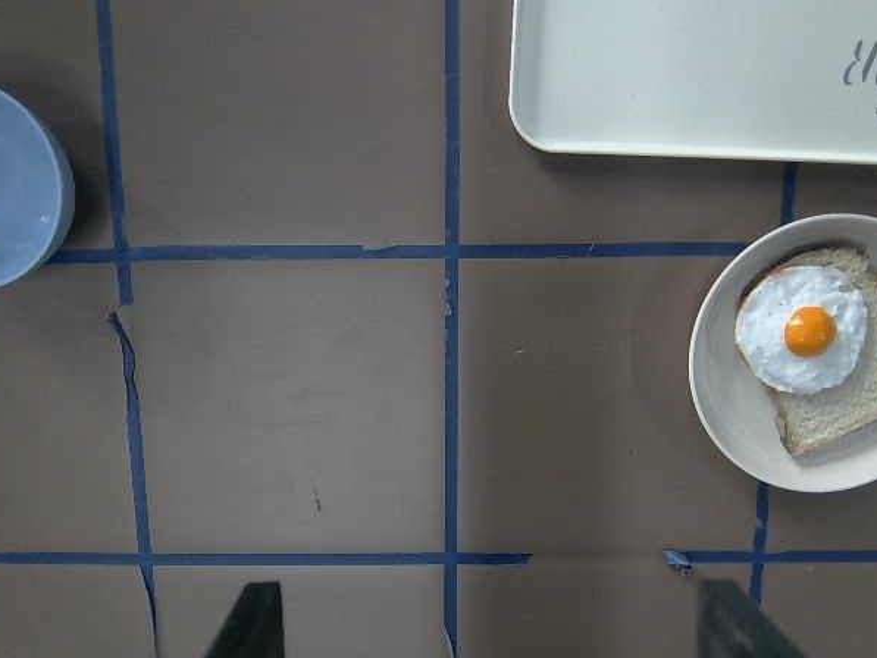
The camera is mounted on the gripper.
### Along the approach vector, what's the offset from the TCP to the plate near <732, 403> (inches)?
14 in

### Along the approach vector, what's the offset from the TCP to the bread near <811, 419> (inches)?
13 in

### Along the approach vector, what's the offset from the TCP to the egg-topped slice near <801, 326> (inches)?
12 in

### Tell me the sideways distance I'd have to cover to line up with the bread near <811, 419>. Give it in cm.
right: 26 cm

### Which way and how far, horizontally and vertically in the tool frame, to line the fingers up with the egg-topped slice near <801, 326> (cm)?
right: 24 cm, then up: 4 cm

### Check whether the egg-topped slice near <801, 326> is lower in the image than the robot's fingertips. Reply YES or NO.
NO

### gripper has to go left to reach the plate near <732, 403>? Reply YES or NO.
NO

